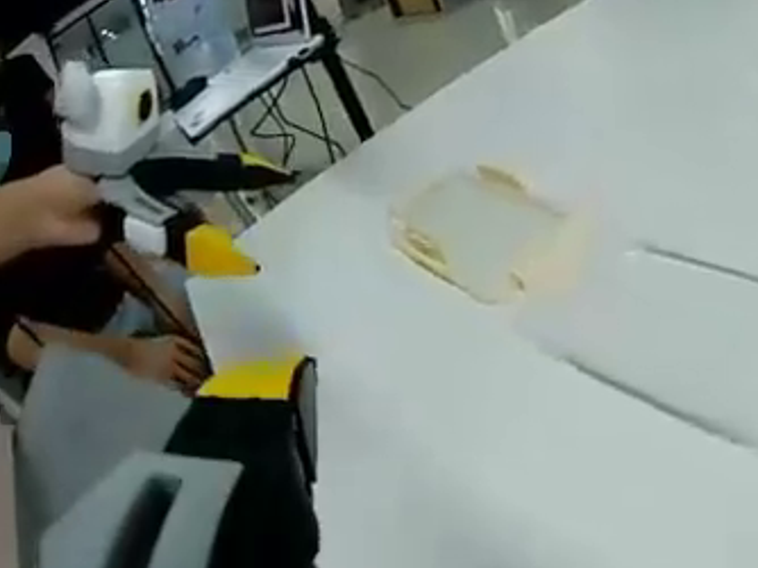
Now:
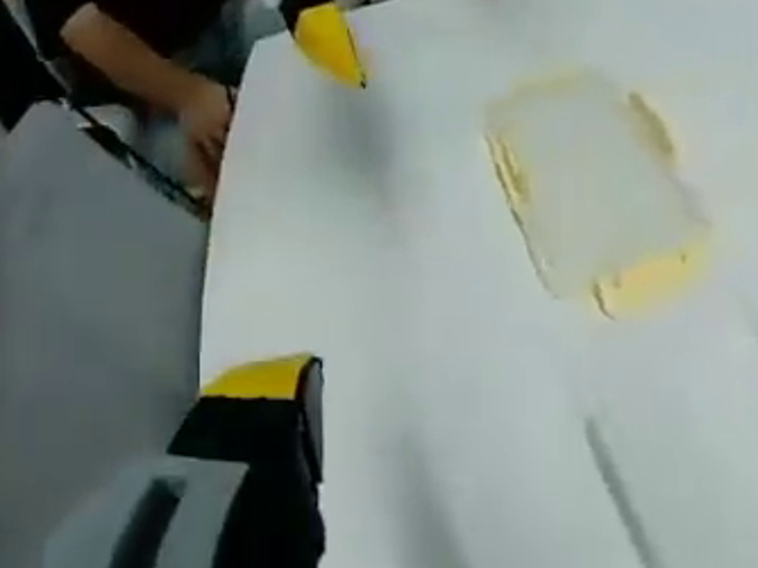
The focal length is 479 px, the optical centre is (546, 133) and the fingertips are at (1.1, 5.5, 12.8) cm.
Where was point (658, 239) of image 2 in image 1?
[539, 237]
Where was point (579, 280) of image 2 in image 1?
[503, 284]
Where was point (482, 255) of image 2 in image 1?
[431, 308]
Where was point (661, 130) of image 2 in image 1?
[509, 179]
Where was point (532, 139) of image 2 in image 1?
[431, 226]
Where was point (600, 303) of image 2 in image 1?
[522, 288]
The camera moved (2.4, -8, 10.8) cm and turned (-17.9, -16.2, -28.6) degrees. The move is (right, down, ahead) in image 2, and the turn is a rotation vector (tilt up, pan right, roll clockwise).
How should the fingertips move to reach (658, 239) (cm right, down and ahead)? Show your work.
In image 1: (539, 237)
Lens distortion: small
With the camera's turn undone = (539, 237) rotated by (17.9, 16.2, 28.6) degrees = (659, 109)
Shift in y = 109 − 239 = -130 px
Pixels from centre = 109 − 133 = -24 px
Depth = (focal length × move down − pixels from centre × move ahead) ÷ shift = (479 × (-8) − (-24) × 10.8) ÷ (-130) = (-3832 − (-259.2)) ÷ (-130) = -3572.8 ÷ (-130) = 27.5 cm
Right of the camera ≈ 6.6 cm
Down from the camera ≈ 6.3 cm
Offset = (right, down, depth) − fingertips = (6.6, 6.3, 27.5) − (1.1, 5.5, 12.8) = (5.5, 0.8, 14.7) cm
Between the fingers? no
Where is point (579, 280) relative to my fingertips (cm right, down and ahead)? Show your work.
In image 1: (503, 284)
Lens distortion: small
With the camera's turn undone = (503, 284) rotated by (17.9, 16.2, 28.6) degrees = (606, 130)
Shift in y = 130 − 280 = -150 px
Pixels from centre = 130 − 133 = -3 px
Depth = (focal length × move down − pixels from centre × move ahead) ÷ shift = (479 × (-8) − (-3) × 10.8) ÷ (-150) = (-3832 − (-32.4)) ÷ (-150) = -3799.6 ÷ (-150) = 25.3 cm
Right of the camera ≈ 1.8 cm
Down from the camera ≈ 8.0 cm
Offset = (right, down, depth) − fingertips = (1.8, 8.0, 25.3) − (1.1, 5.5, 12.8) = (0.7, 2.5, 12.5) cm
Between the fingers? no
